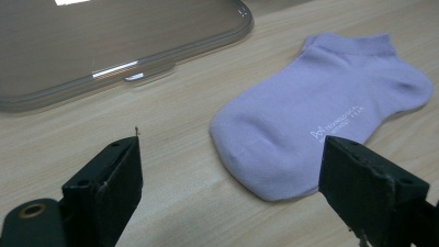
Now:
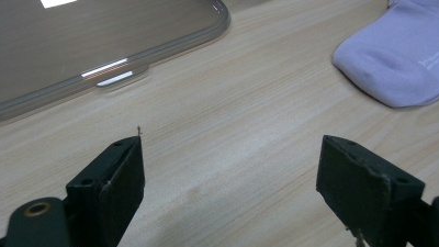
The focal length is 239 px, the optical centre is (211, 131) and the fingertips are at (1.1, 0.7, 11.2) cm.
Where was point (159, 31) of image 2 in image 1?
[184, 31]
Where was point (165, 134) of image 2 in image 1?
[189, 129]
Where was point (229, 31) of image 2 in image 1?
[252, 34]
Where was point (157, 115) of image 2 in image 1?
[182, 111]
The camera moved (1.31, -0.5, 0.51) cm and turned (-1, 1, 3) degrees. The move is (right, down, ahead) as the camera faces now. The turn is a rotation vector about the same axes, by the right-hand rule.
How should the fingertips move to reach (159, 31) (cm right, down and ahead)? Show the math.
Match in image 1: (184, 31)
Lens distortion: small
With the camera's turn undone = (184, 31) rotated by (1, -1, -3) degrees = (174, 28)
Parallax in x = 174 − 159 = 15 px
Pixels from centre = 174 − 211 = -37 px
Depth = (focal length × move right − pixels from centre × move ahead) ÷ parallax = (239 × 1.31 − (-37) × 0.51) ÷ 15 = (313.09 − (-18.87)) ÷ 15 = 331.96 ÷ 15 = 22.1 cm
Right of the camera = (x − centre x) × depth ÷ focal length = (159 − 211) × 22.1 ÷ 239 = -4.8 cm
Down from the camera = (y − centre y) × depth ÷ focal length = (31 − 131) × 22.1 ÷ 239 = -9.2 cm
Offset = (right, down, depth) − fingertips = (-4.8, -9.2, 22.1) − (1.1, 0.7, 11.2) = (-5.9, -9.9, 10.9) cm
Would the fingertips close on that exact spot? no
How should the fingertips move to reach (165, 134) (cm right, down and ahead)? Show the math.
Match in image 1: (189, 129)
Lens distortion: small
With the camera's turn undone = (189, 129) rotated by (1, -1, -3) degrees = (185, 126)
Parallax in x = 185 − 165 = 20 px
Pixels from centre = 185 − 211 = -26 px
Depth = (focal length × move right − pixels from centre × move ahead) ÷ parallax = (239 × 1.31 − (-26) × 0.51) ÷ 20 = (313.09 − (-13.26)) ÷ 20 = 326.35 ÷ 20 = 16.3 cm
Right of the camera = (x − centre x) × depth ÷ focal length = (165 − 211) × 16.3 ÷ 239 = -3.1 cm
Down from the camera = (y − centre y) × depth ÷ focal length = (134 − 131) × 16.3 ÷ 239 = 0.2 cm
Offset = (right, down, depth) − fingertips = (-3.1, 0.2, 16.3) − (1.1, 0.7, 11.2) = (-4.2, -0.5, 5.1) cm
Would the fingertips close on that exact spot? no
